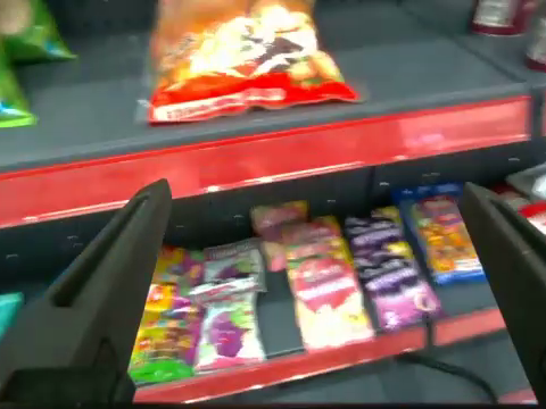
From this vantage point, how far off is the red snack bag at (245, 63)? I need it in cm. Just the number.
30.7
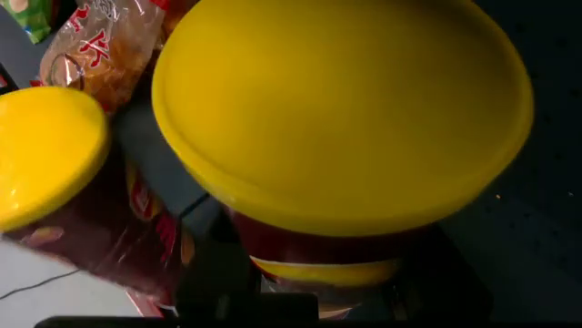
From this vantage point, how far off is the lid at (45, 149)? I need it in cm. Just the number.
10.8
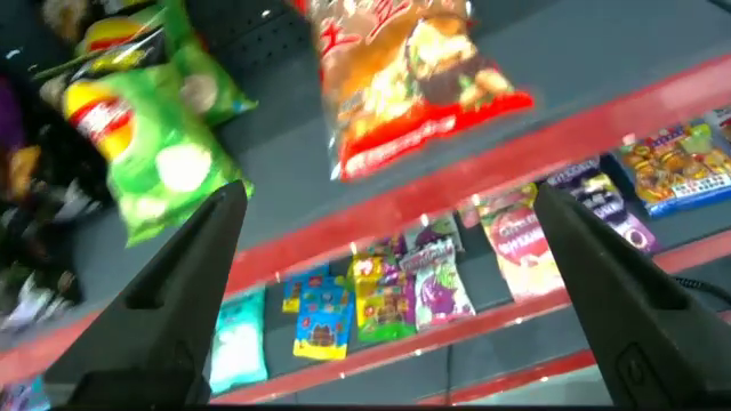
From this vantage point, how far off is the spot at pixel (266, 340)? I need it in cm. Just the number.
74.3
